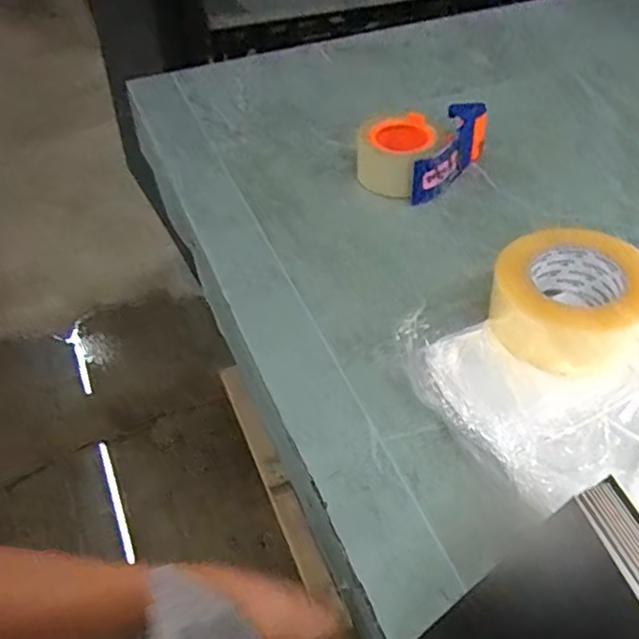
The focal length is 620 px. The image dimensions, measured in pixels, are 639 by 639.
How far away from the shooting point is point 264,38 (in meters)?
1.612

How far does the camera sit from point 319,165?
0.792 metres

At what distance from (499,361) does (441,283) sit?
124mm

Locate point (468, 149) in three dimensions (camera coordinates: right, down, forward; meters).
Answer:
(0.181, -0.203, 0.753)

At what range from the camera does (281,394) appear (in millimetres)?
527

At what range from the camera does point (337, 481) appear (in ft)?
1.548

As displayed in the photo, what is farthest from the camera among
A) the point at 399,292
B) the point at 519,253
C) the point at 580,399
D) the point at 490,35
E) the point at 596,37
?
the point at 490,35

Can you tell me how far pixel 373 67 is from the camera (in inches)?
40.93

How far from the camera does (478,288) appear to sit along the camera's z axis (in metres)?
0.608

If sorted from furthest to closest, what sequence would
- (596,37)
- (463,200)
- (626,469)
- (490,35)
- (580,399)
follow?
(490,35) > (596,37) > (463,200) > (580,399) > (626,469)

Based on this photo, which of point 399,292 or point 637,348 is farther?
point 399,292

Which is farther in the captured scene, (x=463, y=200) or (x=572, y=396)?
(x=463, y=200)

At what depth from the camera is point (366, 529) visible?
1.468ft

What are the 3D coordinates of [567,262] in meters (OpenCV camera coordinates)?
(0.220, -0.050, 0.543)

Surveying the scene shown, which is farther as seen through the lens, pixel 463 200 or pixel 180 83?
pixel 180 83

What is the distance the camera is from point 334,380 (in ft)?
1.740

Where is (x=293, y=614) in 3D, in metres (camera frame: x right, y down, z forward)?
(-0.017, 0.201, 0.415)

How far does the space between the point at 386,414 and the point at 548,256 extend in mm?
197

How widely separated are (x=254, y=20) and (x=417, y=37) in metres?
0.656

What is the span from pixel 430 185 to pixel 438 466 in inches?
14.01

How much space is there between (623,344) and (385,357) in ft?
0.649

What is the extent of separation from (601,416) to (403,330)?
0.593ft

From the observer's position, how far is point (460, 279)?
61.7 cm
